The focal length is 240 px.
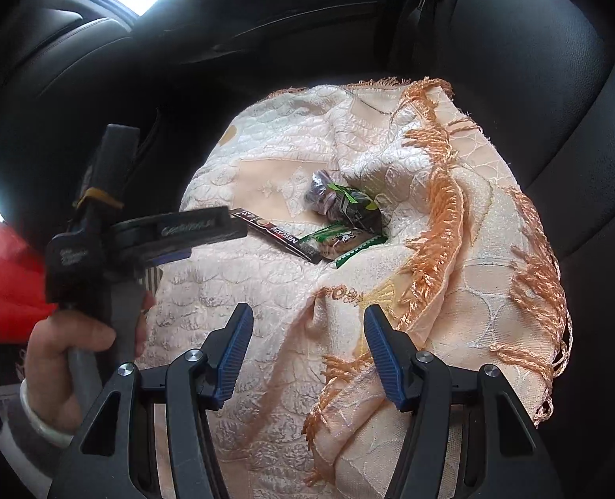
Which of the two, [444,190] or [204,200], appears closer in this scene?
[444,190]

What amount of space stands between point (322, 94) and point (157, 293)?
0.415m

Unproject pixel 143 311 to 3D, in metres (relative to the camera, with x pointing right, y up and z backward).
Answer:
(-0.107, -0.040, -0.128)

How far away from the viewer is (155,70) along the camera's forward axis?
42.6cm

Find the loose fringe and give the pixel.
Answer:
[437, 215]

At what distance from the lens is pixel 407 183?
0.187 metres

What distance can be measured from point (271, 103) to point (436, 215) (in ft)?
1.404

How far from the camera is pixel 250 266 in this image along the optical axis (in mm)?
251

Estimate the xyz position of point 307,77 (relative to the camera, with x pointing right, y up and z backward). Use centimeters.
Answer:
(0.0, 40.1, -46.0)

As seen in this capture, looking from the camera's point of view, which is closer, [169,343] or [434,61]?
[169,343]

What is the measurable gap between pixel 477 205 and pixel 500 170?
0.229ft

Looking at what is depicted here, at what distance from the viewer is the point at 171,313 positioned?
24.8 centimetres

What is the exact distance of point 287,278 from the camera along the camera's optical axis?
0.768 feet

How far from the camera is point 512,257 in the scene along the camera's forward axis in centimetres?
8.5

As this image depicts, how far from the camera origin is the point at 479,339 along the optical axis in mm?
84

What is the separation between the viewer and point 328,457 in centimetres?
9.0

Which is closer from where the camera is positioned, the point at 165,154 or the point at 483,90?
the point at 483,90

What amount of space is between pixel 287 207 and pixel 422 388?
0.930 ft
